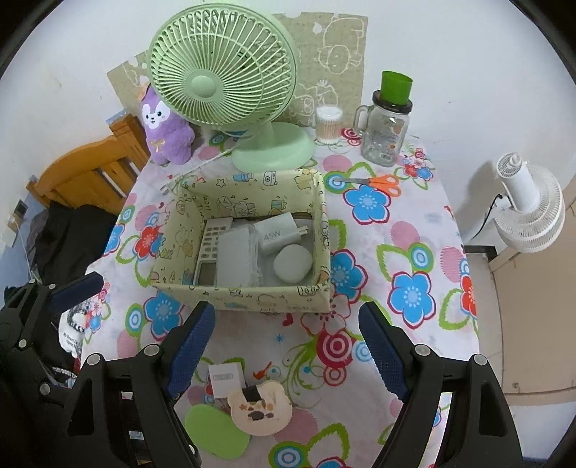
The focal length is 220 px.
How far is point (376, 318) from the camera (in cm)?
9.5
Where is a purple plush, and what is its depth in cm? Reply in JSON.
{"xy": [171, 135], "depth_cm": 39.1}
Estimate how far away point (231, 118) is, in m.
0.262
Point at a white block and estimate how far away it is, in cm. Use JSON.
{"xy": [226, 377], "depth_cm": 22.8}
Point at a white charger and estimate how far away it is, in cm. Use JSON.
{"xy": [279, 231], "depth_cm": 30.0}
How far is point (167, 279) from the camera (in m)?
0.237
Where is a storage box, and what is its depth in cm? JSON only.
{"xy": [269, 194], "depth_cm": 29.2}
